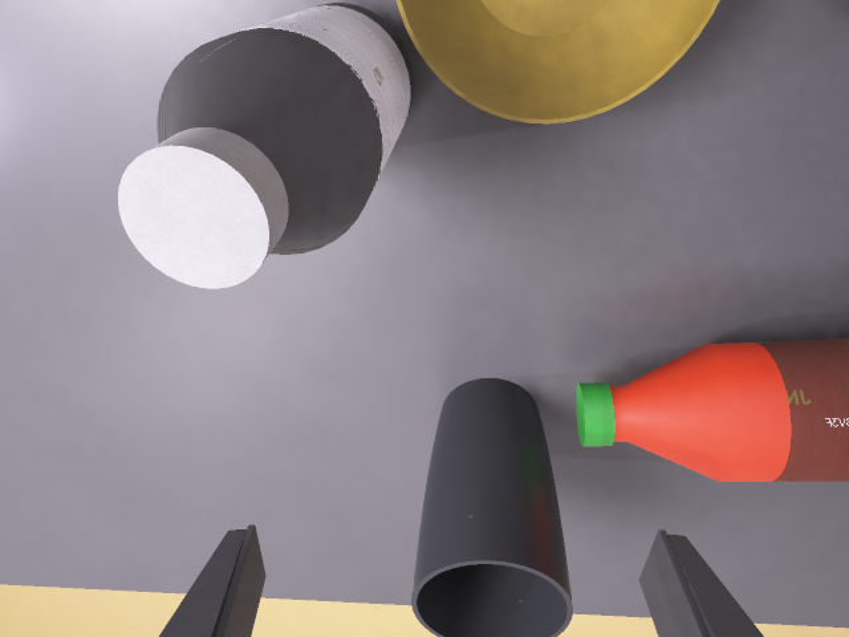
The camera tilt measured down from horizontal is 57°.
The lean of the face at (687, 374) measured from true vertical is 5°.
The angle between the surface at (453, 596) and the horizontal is 90°.
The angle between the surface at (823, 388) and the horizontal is 58°.
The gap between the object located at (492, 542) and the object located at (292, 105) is 13 centimeters.
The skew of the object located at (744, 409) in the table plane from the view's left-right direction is 6°.
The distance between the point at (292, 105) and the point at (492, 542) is 17 centimeters.
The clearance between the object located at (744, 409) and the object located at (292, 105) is 14 centimeters.
